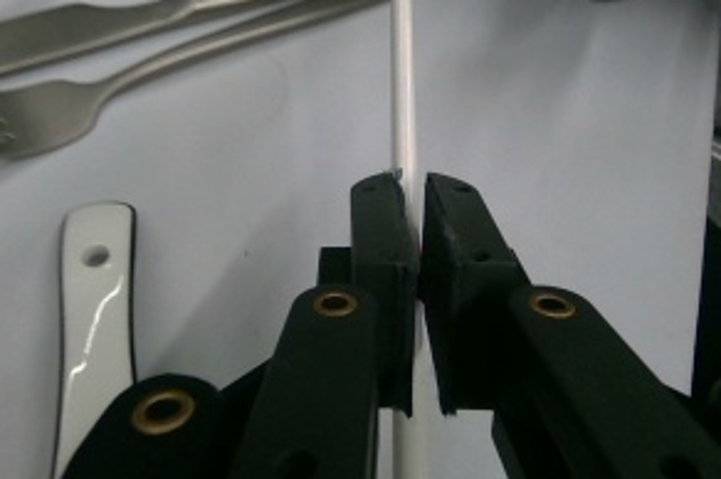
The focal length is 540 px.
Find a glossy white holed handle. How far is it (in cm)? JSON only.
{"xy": [100, 225], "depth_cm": 13.5}
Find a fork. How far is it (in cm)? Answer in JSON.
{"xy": [8, 124], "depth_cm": 14.7}
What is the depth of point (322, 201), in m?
0.16
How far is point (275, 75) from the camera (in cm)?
18.1
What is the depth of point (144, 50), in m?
0.17
